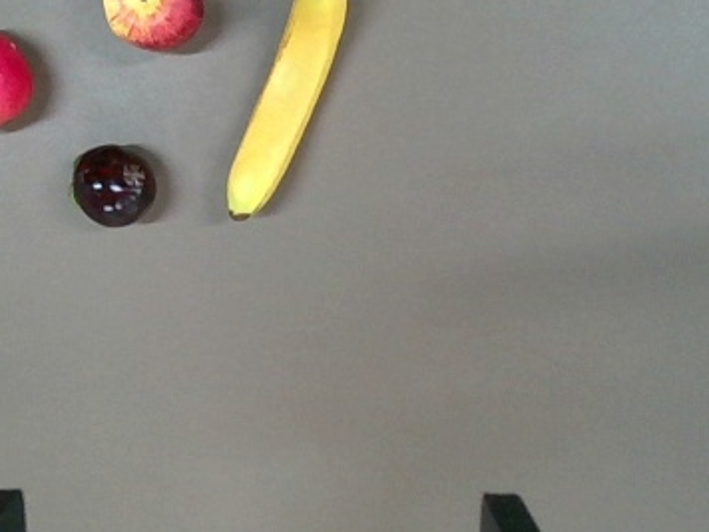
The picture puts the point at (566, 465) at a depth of 64.3 cm.
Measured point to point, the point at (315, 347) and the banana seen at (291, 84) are 21.0 cm apart.
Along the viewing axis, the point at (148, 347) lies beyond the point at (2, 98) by 9.2 cm.
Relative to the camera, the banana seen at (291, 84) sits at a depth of 53.6 cm.
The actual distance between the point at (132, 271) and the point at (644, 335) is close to 40.6 cm.
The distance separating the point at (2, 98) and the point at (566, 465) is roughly 51.8 cm.
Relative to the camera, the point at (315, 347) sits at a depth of 62.0 cm.
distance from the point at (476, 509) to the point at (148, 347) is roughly 30.1 cm
